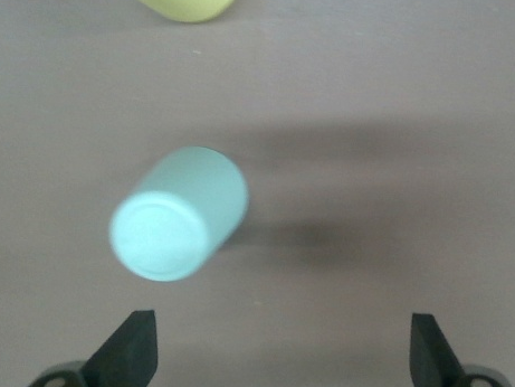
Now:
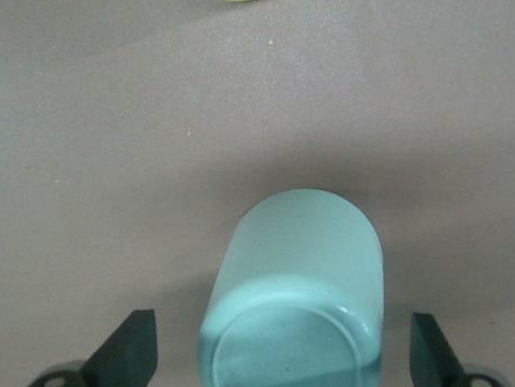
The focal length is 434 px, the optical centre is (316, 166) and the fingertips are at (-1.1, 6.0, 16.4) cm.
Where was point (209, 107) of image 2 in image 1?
[150, 85]
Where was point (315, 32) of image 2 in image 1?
[227, 51]
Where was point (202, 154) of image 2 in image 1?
[141, 113]
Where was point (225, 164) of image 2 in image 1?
[154, 122]
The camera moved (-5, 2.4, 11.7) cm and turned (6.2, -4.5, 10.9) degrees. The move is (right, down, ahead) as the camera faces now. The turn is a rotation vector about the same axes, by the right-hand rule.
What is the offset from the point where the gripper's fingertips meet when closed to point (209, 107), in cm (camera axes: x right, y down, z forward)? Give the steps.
Same point in image 1: (150, 85)
Lens distortion: small
With the camera's turn undone = (150, 85) rotated by (-6.2, 4.5, -10.9) degrees = (182, 162)
Disparity in y = 162 - 107 = 55 px
Pixels from centre = 162 - 166 = -4 px
Depth = (focal length * move down - pixels from centre * move ahead) / disparity = (434 * 2.4 - (-4) * 11.7) / 55 = (1041.6 - (-46.8)) / 55 = 1088.4 / 55 = 19.8 cm
Right of the camera = (x - centre x) * depth / focal length = (209 - 316) * 19.8 / 434 = -4.9 cm
Down from the camera = (y - centre y) * depth / focal length = (107 - 166) * 19.8 / 434 = -2.7 cm
Offset = (right, down, depth) - fingertips = (-4.9, -2.7, 19.8) - (-1.1, 6.0, 16.4) = (-3.8, -8.7, 3.4) cm
Between the fingers? no
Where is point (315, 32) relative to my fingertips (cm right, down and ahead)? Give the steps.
Same point in image 1: (227, 51)
Lens distortion: small
With the camera's turn undone = (227, 51) rotated by (-6.2, 4.5, -10.9) degrees = (248, 116)
Disparity in y = 116 - 32 = 84 px
Pixels from centre = 116 - 166 = -50 px
Depth = (focal length * move down - pixels from centre * move ahead) / disparity = (434 * 2.4 - (-50) * 11.7) / 84 = (1041.6 - (-585)) / 84 = 1626.6 / 84 = 19.4 cm
Right of the camera = (x - centre x) * depth / focal length = (315 - 316) * 19.4 / 434 = 0.0 cm
Down from the camera = (y - centre y) * depth / focal length = (32 - 166) * 19.4 / 434 = -6.0 cm
Offset = (right, down, depth) - fingertips = (0.0, -6.0, 19.4) - (-1.1, 6.0, 16.4) = (1.1, -12.0, 3.0) cm
Between the fingers? no
